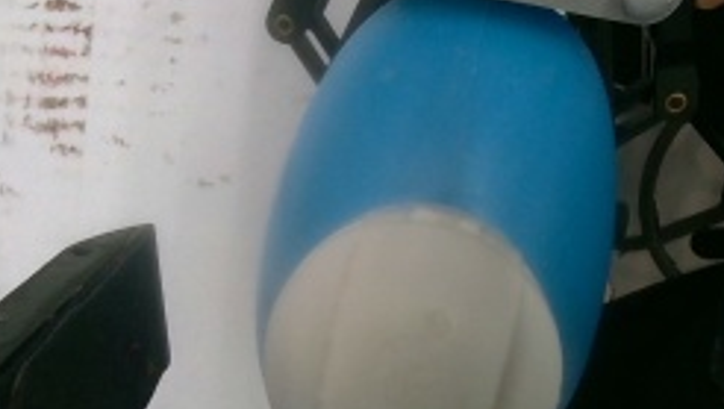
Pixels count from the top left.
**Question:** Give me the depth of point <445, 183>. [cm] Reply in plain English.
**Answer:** Seen from the camera, point <445, 183> lies at a depth of 9.0cm.

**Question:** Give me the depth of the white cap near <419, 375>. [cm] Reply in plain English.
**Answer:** Seen from the camera, the white cap near <419, 375> lies at a depth of 7.8cm.

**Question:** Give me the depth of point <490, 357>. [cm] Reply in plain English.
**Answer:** Seen from the camera, point <490, 357> lies at a depth of 8.0cm.

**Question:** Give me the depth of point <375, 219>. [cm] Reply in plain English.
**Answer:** Seen from the camera, point <375, 219> lies at a depth of 8.7cm.

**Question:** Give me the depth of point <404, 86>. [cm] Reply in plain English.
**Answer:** Seen from the camera, point <404, 86> lies at a depth of 10.3cm.

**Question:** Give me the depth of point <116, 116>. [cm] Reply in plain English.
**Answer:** Seen from the camera, point <116, 116> lies at a depth of 30.0cm.

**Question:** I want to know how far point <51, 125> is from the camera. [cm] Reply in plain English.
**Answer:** The camera sees point <51, 125> at a depth of 30.0cm.

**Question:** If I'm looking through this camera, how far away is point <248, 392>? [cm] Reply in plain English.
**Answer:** From the lens, point <248, 392> is about 30.8cm away.

